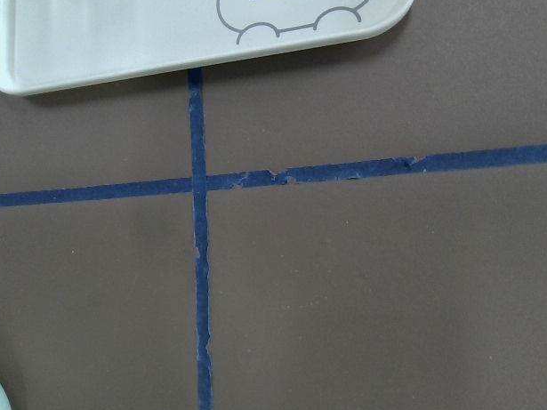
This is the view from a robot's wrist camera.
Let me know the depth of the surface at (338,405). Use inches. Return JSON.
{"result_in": 9.3}

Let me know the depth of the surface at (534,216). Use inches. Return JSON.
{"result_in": 8.5}

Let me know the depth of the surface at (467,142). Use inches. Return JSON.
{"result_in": 8.9}

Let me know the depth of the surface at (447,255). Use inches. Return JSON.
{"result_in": 8.9}

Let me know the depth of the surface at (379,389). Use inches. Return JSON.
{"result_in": 9.1}

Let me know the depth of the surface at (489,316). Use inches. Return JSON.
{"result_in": 8.6}

